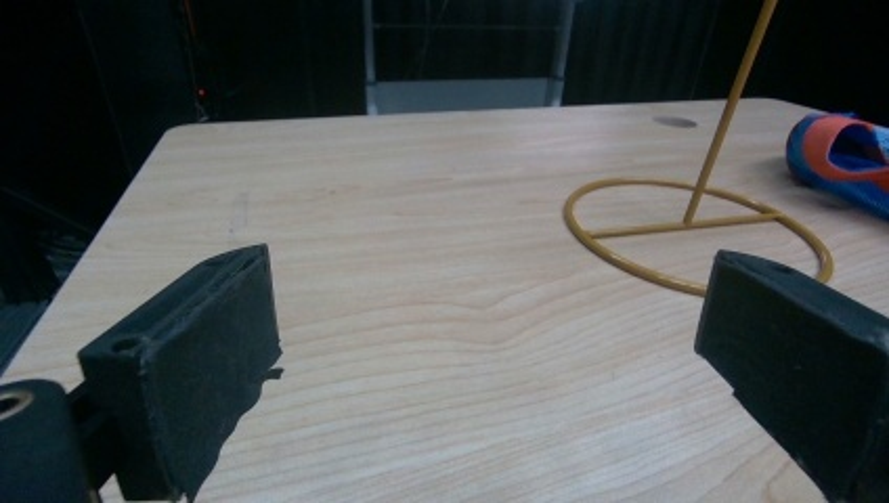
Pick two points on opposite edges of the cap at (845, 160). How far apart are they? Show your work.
Real size ~ 5.8 cm
Opposite edges: (831, 194), (862, 122)
Apparent size = sqrt((862 - 831)**2 + (194 - 122)**2) = 78 px
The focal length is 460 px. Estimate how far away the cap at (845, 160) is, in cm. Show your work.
Distance = focal length * real size / apparent size = 460 * 5.8 / 78 = 34.2 cm
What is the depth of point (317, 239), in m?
0.277
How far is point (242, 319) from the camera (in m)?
0.079
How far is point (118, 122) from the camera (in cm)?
118.3
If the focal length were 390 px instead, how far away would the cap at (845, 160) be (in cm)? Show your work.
Distance = focal length * real size / apparent size = 390 * 5.8 / 78 = 29.0 cm
